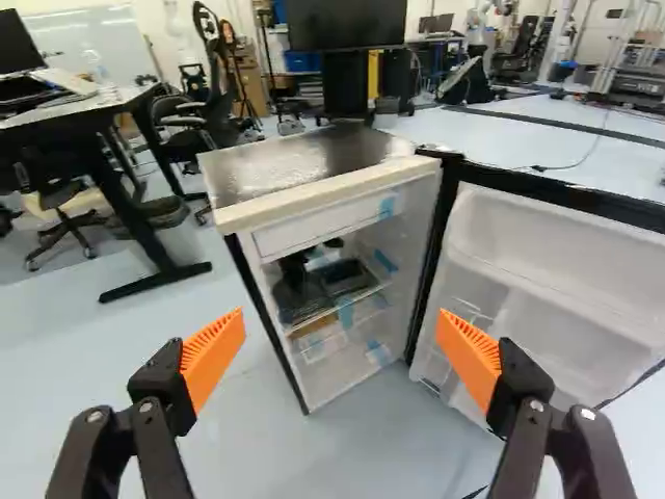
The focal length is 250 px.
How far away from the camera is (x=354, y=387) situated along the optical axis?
2.993ft

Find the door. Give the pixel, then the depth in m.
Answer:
[551,282], 0.448 m

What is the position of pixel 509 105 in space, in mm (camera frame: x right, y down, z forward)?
(3044, -2829, 4455)

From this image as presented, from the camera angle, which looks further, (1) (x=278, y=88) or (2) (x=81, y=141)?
(1) (x=278, y=88)

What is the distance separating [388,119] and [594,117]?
10.214 ft

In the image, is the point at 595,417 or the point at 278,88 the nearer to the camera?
the point at 595,417

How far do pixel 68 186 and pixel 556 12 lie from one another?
10.101 metres

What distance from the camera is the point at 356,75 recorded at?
11.348 feet

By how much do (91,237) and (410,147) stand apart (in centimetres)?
231.4

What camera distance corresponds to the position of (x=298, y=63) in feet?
13.089

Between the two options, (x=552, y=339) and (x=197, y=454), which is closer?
(x=552, y=339)

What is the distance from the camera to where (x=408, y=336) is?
2.906 ft

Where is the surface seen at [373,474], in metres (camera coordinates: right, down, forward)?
(0.091, 0.633, 0.726)

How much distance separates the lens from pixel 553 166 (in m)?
2.419

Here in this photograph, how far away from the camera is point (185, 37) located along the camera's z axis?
218.6 cm

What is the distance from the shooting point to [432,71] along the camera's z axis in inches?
206.90

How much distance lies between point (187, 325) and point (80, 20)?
389.3 cm

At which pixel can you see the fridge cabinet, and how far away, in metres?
(313,199), 0.409 metres

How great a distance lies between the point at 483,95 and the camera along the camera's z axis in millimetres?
4625
